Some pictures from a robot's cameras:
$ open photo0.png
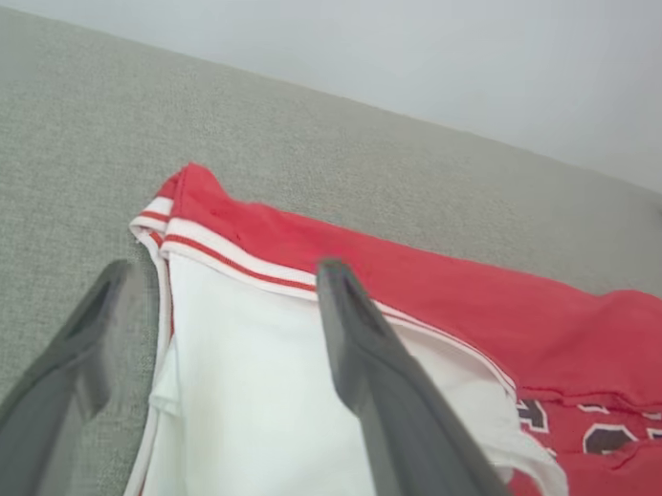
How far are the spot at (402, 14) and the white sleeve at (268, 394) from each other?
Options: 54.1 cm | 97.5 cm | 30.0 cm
54.1 cm
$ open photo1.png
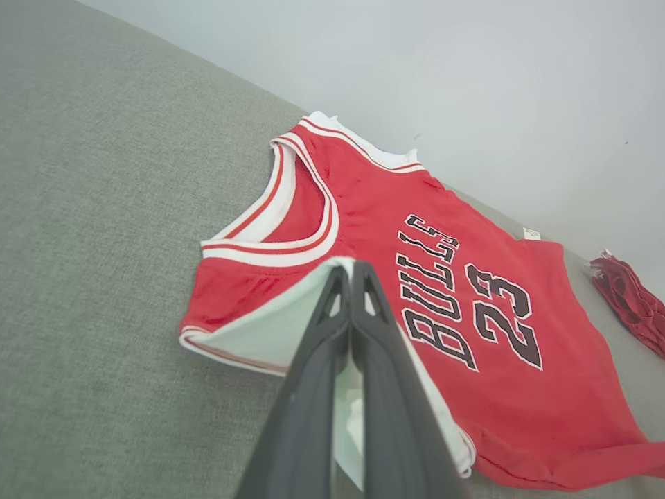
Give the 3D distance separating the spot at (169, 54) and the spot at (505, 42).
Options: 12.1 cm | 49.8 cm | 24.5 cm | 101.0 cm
49.8 cm
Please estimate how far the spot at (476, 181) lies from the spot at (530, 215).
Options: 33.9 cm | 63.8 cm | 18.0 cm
18.0 cm
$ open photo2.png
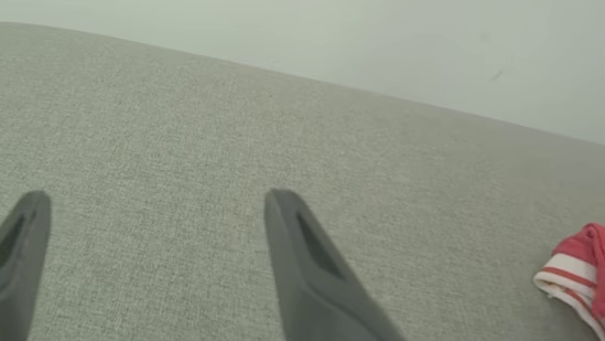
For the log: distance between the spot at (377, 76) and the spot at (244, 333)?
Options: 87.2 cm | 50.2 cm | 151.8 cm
50.2 cm
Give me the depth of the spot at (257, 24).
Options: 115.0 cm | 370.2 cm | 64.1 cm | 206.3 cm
64.1 cm
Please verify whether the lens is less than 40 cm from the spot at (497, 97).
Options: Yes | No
No
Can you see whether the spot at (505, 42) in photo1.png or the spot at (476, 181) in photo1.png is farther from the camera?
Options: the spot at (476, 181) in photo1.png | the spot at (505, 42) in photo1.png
the spot at (476, 181) in photo1.png
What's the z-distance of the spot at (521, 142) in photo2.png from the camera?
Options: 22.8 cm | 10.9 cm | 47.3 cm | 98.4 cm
47.3 cm
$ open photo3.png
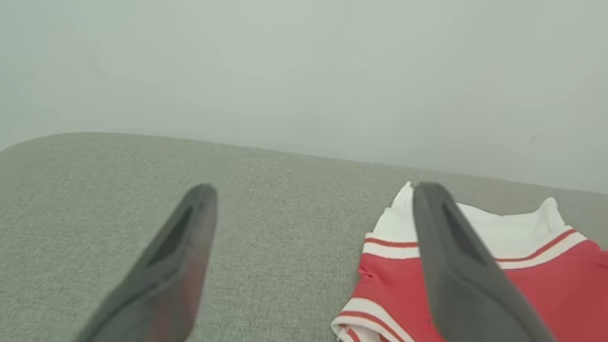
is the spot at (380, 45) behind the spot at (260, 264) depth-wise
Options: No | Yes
Yes
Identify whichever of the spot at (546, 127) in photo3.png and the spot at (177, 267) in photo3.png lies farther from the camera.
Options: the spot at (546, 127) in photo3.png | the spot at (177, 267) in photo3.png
the spot at (546, 127) in photo3.png
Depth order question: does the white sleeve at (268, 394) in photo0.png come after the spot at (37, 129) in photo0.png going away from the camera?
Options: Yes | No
No
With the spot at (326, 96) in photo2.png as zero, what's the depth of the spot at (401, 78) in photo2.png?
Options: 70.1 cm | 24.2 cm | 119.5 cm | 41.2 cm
24.2 cm
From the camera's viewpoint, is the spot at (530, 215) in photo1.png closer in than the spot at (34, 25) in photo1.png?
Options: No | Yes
No
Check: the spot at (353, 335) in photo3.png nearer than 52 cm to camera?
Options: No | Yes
Yes
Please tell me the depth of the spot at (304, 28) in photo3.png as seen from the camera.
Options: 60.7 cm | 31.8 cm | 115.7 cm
60.7 cm
